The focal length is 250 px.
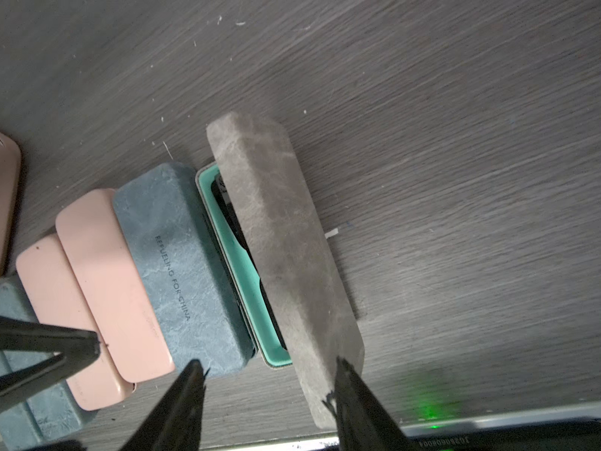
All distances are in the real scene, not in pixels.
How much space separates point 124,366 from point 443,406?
269 mm

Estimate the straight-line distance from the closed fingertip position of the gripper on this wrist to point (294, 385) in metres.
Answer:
0.150

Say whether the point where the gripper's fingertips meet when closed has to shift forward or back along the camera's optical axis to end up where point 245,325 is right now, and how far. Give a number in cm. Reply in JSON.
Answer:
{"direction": "forward", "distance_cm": 9.4}

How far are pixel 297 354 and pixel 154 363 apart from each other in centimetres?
16.5

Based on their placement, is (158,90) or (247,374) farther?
(247,374)

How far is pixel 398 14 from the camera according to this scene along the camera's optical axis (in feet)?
0.557

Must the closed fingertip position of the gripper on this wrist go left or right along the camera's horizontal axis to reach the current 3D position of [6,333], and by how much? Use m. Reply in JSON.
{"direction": "left", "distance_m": 0.124}

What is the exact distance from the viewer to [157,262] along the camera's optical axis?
19.0 cm

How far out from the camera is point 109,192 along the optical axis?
0.663 feet

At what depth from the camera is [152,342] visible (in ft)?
0.677

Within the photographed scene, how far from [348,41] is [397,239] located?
5.21 inches

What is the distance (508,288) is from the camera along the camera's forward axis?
181mm

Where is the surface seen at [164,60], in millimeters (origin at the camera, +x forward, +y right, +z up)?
(201, -114, 129)

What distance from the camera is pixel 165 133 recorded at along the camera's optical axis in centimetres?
21.1

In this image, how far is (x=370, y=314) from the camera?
200mm

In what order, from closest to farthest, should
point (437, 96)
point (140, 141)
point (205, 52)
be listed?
point (437, 96), point (205, 52), point (140, 141)

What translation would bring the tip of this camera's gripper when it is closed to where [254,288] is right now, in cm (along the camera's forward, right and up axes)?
(9.2, -2.7, 0.7)

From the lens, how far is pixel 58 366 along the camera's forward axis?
0.369 feet

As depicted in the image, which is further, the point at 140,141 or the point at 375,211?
the point at 140,141

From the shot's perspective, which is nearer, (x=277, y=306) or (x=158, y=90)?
(x=277, y=306)

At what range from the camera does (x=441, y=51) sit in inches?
6.65

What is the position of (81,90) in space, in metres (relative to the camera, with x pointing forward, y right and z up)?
(0.220, -0.208, 0.120)

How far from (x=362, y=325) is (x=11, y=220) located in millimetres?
363

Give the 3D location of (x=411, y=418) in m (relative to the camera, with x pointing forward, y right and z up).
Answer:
(0.206, 0.085, -0.140)

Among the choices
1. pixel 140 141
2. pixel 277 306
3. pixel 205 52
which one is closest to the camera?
pixel 277 306

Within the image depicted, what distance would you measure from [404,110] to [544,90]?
7.4 cm

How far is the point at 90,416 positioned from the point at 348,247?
1.022 ft
